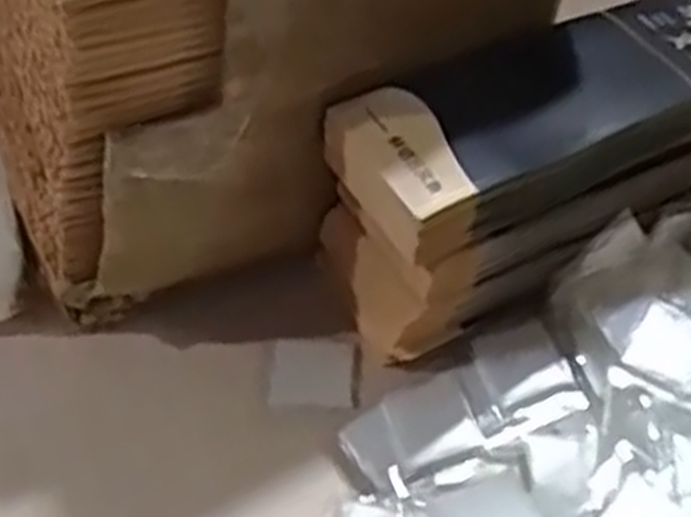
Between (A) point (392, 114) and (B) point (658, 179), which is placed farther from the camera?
(B) point (658, 179)

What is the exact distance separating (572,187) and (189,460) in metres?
0.215

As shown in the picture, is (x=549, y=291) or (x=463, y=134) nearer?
(x=463, y=134)

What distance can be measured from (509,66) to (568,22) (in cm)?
4.8

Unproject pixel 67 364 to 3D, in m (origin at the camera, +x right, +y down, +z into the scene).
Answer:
(-0.136, 0.051, 0.523)

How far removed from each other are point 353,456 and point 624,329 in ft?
0.475

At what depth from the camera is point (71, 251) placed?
0.488m

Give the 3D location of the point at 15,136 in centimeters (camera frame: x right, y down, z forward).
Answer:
(-15.7, -5.8, 50.6)

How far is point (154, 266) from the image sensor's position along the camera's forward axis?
50.5cm

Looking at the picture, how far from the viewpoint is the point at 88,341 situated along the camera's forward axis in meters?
0.532

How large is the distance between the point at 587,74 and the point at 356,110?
11.1cm

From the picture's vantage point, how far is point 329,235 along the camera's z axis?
1.767 feet

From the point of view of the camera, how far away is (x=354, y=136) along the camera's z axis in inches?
18.29

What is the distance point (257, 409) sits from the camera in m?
0.507

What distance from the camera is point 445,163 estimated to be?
447mm

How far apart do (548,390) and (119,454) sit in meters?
0.201

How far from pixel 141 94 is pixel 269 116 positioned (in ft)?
0.194

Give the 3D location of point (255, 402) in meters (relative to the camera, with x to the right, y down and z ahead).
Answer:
(-0.043, 0.069, 0.509)

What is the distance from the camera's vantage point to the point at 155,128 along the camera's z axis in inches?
17.30

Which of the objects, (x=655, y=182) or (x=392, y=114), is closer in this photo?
(x=392, y=114)

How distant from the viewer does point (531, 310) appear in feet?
1.728
